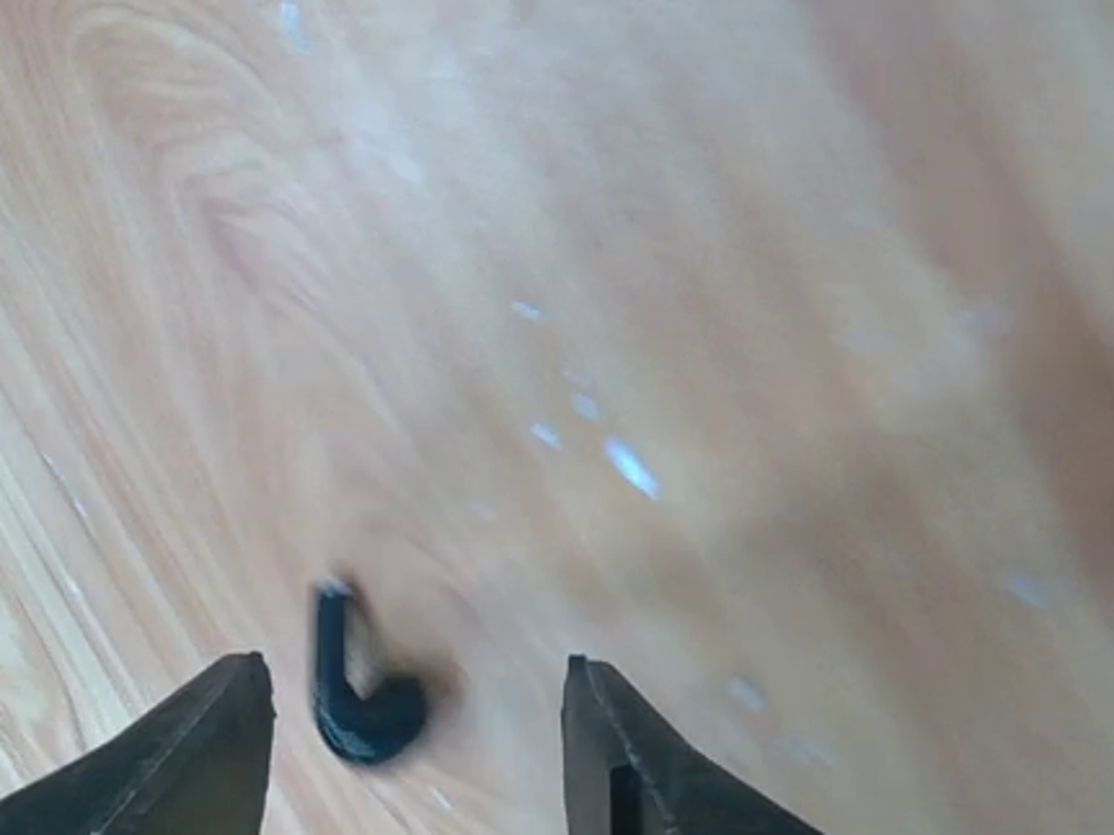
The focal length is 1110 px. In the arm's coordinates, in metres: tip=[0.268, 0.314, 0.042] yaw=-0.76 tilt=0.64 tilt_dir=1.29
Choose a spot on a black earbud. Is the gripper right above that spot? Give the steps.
Black earbud: pixel (370, 719)
Going straight down, the gripper lands at: (475, 607)
Error right in the picture: about -0.018 m
Error up in the picture: about -0.021 m
Picture right, in the arm's axes = (cos(yaw), sin(yaw)) = (cos(-0.76), sin(-0.76)) = (0.725, -0.689)
Picture up, in the arm's axes = (-sin(yaw), cos(yaw)) = (0.689, 0.725)
Move = error right * picture right + error up * picture up = -0.018 * (0.725, -0.689) + (-0.021) * (0.689, 0.725) = (-0.028, -0.003) m
Goal = tip + move = (0.268, 0.314) + (-0.028, -0.003) = (0.240, 0.311) m
Length of the move = sqrt((-0.028)^2 + (-0.003)^2) = 0.028 m
Lined up (within 0.02 m)? 0.028 >= 0.02, so no
